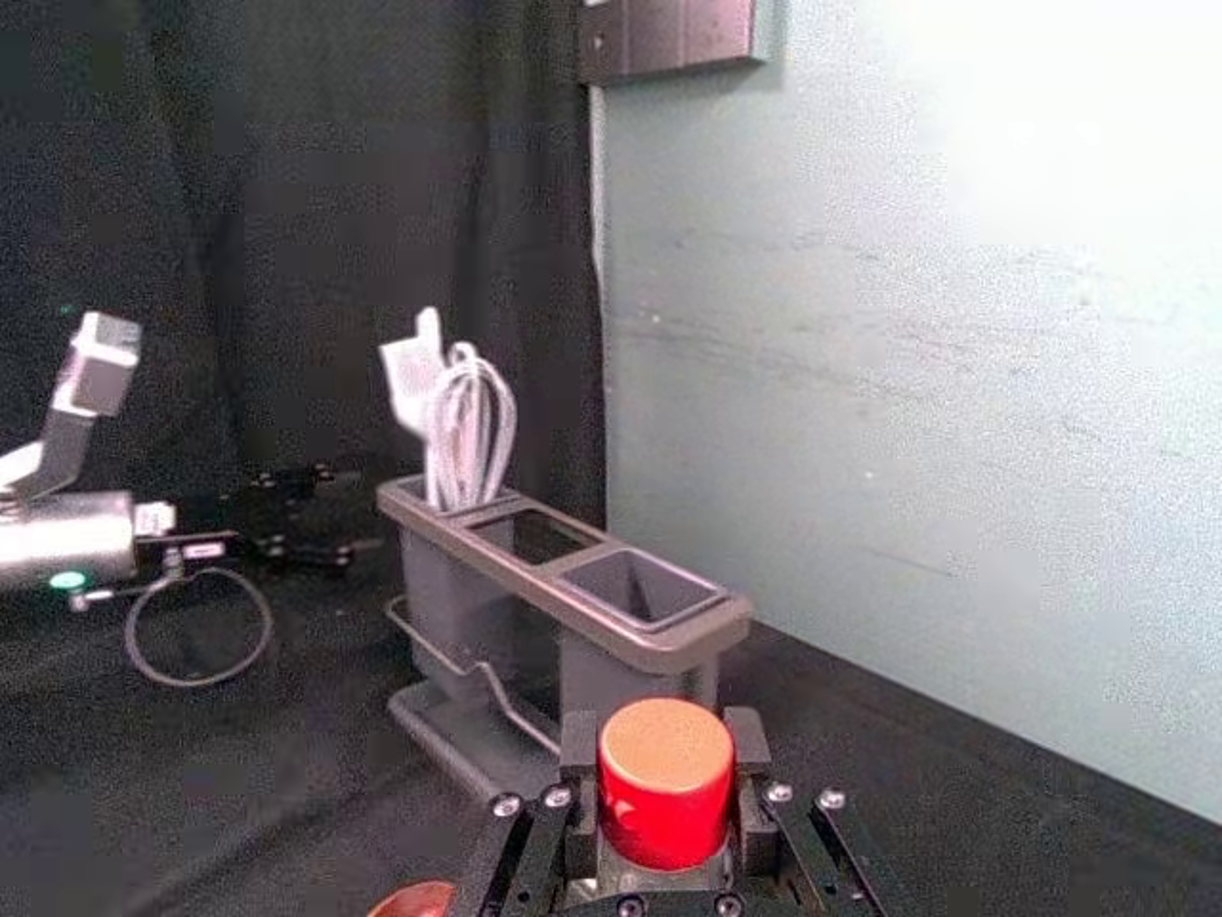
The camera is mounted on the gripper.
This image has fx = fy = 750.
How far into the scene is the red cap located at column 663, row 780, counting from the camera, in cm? Around 13.4 cm.
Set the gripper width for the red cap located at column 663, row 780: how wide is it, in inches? That'd be about 1.0 in.
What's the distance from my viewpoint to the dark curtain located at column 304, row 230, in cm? Maybe 88.0 cm.
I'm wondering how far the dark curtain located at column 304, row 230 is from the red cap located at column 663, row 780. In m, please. approx 0.895 m
